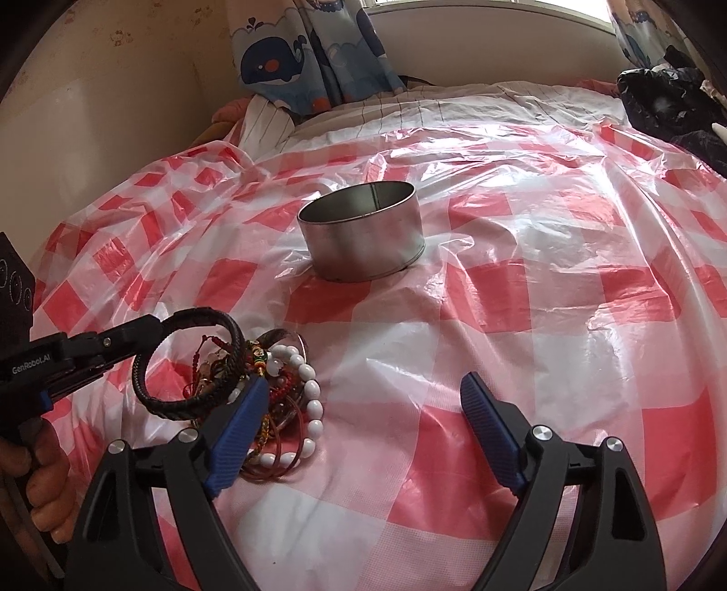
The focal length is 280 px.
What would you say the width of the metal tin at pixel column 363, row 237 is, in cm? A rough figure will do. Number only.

9

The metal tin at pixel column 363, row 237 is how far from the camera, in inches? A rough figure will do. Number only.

7

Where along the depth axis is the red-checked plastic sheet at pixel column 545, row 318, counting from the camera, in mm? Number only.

137

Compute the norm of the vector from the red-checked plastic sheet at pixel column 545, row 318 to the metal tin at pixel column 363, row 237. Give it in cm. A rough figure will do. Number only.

13

